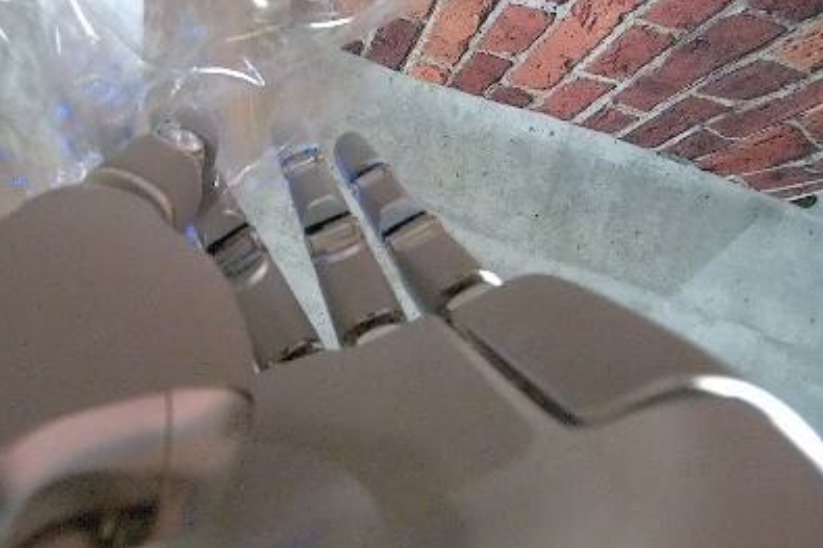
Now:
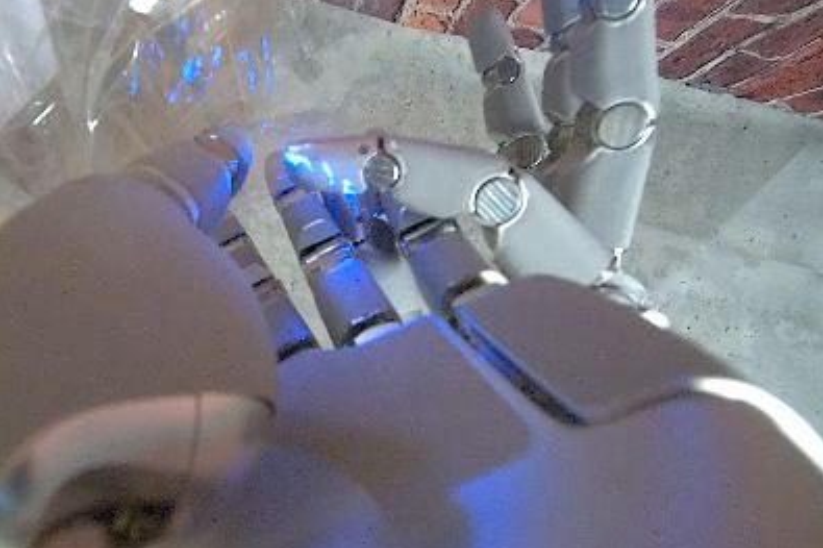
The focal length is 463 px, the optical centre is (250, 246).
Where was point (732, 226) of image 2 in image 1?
[692, 286]
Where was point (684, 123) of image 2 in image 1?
[653, 189]
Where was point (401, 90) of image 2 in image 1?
[399, 133]
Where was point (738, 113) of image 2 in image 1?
[701, 183]
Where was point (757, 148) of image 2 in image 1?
[717, 216]
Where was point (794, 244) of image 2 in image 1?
[746, 306]
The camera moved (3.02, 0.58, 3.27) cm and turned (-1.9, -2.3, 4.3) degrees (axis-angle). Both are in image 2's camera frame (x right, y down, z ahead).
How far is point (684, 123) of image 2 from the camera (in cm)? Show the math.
In image 1: (653, 189)
Lens distortion: small, but non-square pixels can throw off triangulation
Depth ≈ 71.7 cm
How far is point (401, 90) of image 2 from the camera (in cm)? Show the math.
In image 1: (399, 133)
Lens distortion: small, but non-square pixels can throw off triangulation
Depth ≈ 77.1 cm
